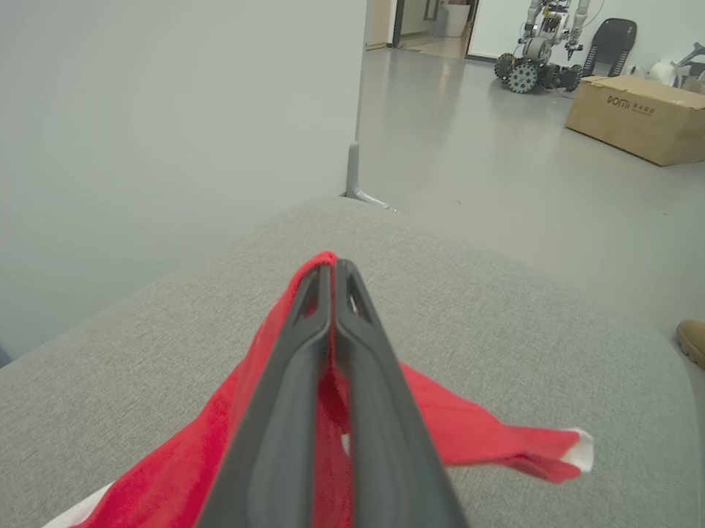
1. Estimate the camera's range to pixel (x=611, y=132). Use feet. Answer in JSON.
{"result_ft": 6.3}
2. Estimate the true distance between pixel (x=534, y=135) and pixel (x=420, y=64). Use feet. Answer in JSON.
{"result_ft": 5.7}
3. Distance of pixel (x=283, y=55) relative to pixel (x=672, y=169), in feet? Answer in JSON.
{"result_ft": 6.6}
4. What's the depth to pixel (x=534, y=135), in feet? Answer in JSON.
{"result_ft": 6.8}
5. depth of pixel (x=283, y=55)
Use feet. Answer in JSON.
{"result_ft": 2.4}
6. Please verify whether the lens is less than 14 ft from pixel (x=672, y=169). Answer in JSON.
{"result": true}
7. What is the distance between the camera and pixel (x=405, y=64), in feet? Answer in JSON.
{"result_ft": 10.8}
